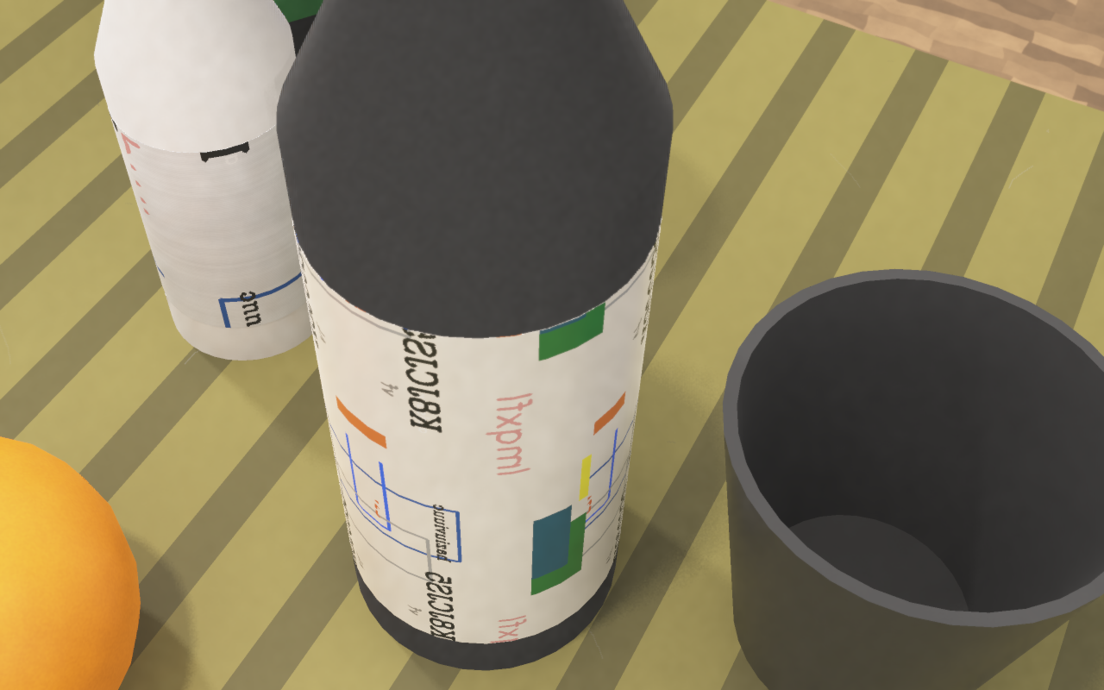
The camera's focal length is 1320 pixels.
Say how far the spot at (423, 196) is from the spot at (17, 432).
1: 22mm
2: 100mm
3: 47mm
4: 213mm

4

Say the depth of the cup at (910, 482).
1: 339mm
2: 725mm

1

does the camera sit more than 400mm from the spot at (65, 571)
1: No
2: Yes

1

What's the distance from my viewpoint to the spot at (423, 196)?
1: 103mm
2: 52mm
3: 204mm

3

